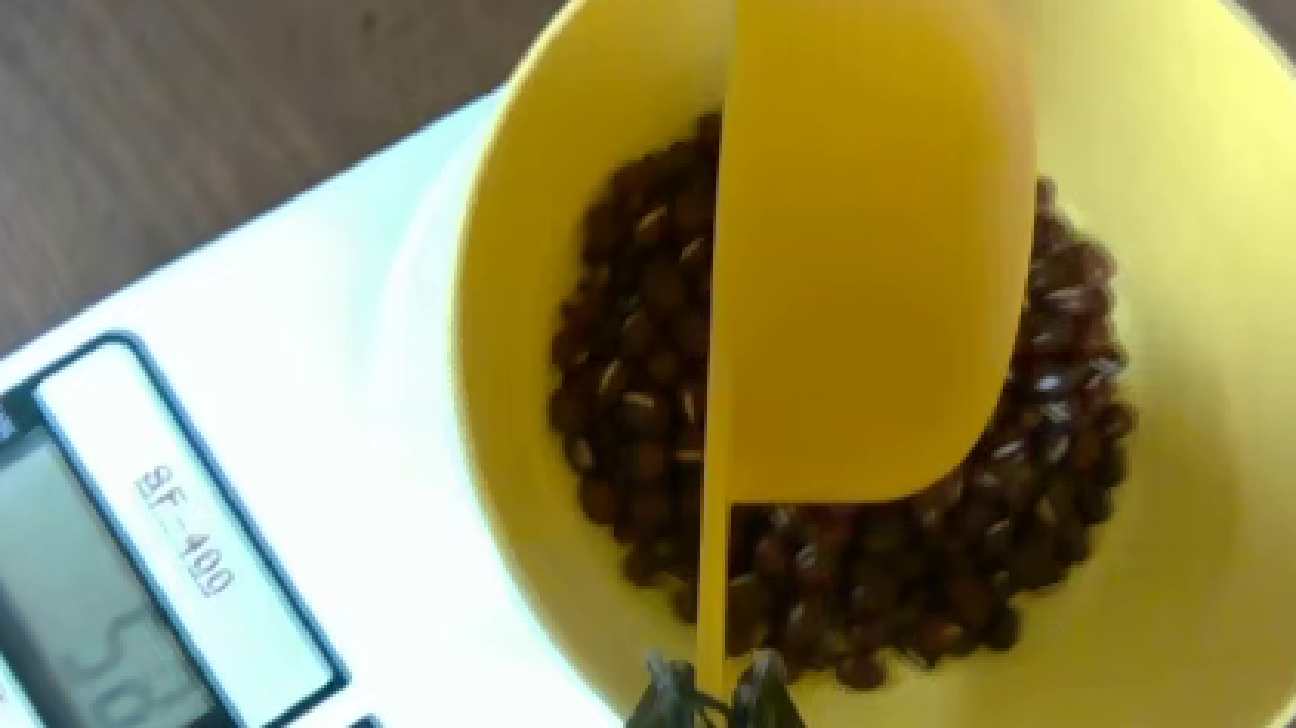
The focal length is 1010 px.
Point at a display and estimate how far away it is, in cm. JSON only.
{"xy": [103, 664], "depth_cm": 15.4}
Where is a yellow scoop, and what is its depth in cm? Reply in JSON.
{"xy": [877, 100], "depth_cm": 10.9}
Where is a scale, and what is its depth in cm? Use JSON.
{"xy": [220, 692], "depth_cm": 15.4}
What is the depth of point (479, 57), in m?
0.20
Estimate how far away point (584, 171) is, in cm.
14.6
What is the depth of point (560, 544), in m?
0.13
